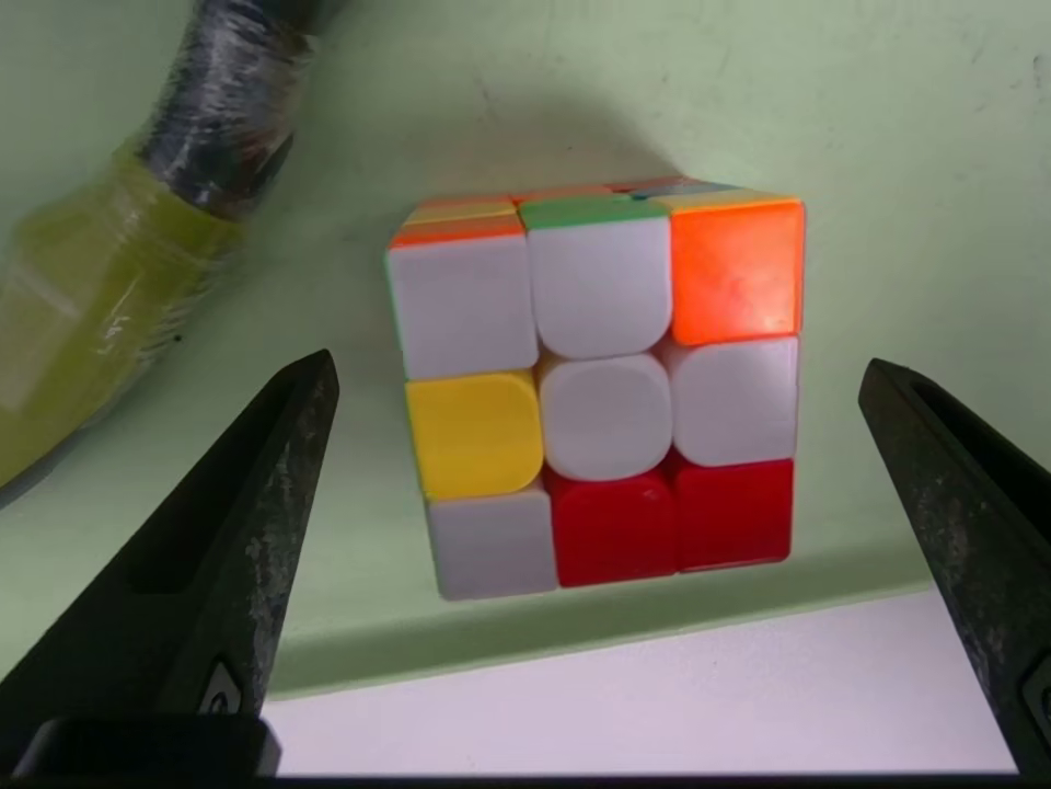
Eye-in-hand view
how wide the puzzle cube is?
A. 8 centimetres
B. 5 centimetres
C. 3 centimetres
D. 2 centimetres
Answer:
D
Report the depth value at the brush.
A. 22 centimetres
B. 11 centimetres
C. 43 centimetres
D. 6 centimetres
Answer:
B
